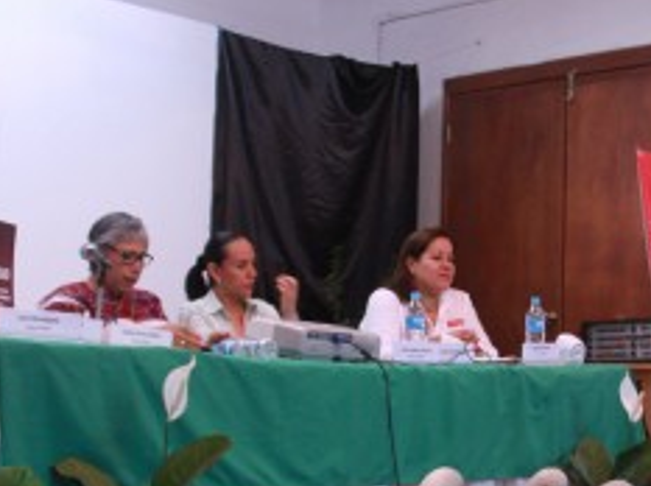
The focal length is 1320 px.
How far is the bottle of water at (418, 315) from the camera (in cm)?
462.3
